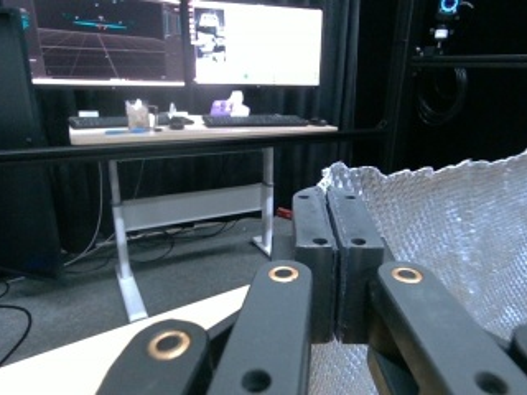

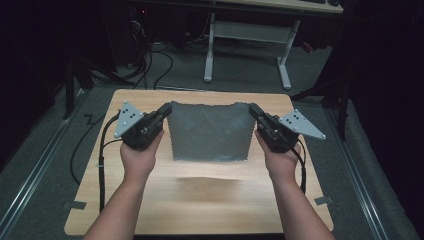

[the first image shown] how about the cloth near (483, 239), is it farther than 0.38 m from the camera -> no
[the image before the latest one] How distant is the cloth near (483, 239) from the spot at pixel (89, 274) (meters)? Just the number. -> 1.87
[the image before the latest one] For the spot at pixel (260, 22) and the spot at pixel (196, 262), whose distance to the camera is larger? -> spot at pixel (196, 262)
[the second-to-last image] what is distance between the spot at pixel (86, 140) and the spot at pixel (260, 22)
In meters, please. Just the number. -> 0.92
